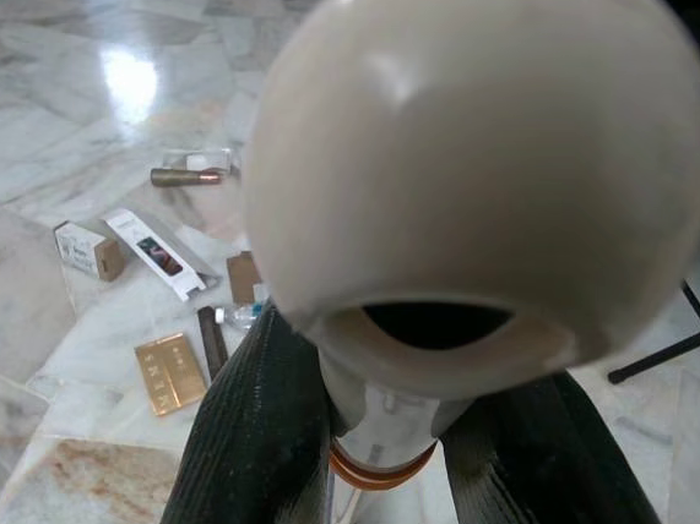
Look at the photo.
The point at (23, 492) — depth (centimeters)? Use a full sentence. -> The estimated depth of the point at (23, 492) from the camera is 69.7 centimeters.
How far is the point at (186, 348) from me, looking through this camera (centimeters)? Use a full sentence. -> The camera is separated from the point at (186, 348) by 85.2 centimeters.
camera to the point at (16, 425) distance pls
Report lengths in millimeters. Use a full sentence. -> The point at (16, 425) is at a depth of 756 millimeters.
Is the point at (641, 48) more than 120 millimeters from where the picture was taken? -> No
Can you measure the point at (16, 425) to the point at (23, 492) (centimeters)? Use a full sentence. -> The Euclidean distance from the point at (16, 425) to the point at (23, 492) measures 10.8 centimeters.
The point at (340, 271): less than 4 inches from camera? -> Yes
